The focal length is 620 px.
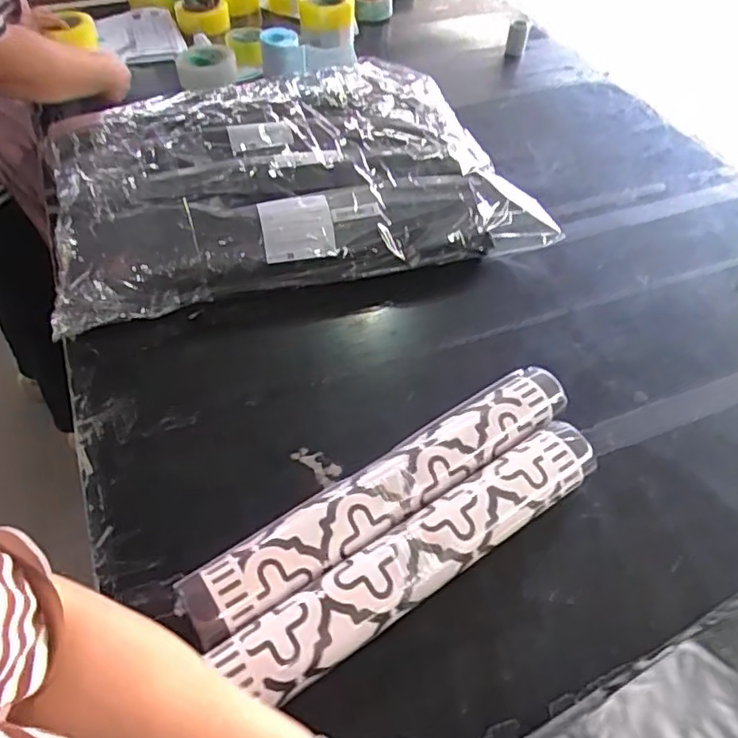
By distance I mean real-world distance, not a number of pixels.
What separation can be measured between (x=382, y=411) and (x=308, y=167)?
38.6 cm

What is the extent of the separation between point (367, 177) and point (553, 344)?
349 millimetres

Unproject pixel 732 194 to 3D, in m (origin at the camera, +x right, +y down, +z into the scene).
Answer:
(0.589, -0.284, 1.014)

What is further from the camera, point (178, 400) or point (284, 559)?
point (178, 400)

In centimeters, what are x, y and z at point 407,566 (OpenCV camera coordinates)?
(3.7, 19.0, 59.2)

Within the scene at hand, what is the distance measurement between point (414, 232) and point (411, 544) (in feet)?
1.493

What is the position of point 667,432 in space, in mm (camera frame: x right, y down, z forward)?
(365, 78, 761)

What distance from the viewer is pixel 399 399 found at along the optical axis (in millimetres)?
785

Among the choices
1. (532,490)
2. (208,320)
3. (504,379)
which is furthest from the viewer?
(208,320)

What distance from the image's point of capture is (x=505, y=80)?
1.287 m

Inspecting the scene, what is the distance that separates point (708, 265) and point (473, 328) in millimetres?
377

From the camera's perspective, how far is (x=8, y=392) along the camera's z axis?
1.630m

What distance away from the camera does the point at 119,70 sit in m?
1.003

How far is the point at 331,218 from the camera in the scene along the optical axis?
853 mm

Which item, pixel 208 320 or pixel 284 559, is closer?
pixel 284 559

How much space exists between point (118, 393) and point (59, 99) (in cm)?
46.4

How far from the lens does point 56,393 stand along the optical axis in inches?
61.04

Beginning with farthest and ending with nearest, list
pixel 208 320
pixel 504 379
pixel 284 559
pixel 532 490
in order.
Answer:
1. pixel 208 320
2. pixel 504 379
3. pixel 532 490
4. pixel 284 559

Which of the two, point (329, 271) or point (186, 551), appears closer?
point (186, 551)

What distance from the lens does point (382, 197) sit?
88.3cm

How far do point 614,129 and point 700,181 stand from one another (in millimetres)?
174

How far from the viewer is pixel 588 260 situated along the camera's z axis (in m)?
0.929

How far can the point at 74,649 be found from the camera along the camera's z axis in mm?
357
